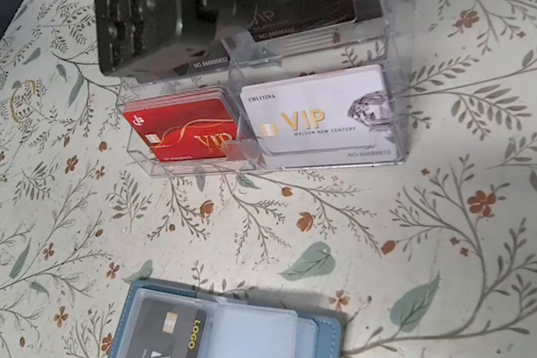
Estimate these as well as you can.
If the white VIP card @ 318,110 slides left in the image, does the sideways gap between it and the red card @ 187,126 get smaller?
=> yes
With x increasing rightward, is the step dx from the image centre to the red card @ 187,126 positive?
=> no
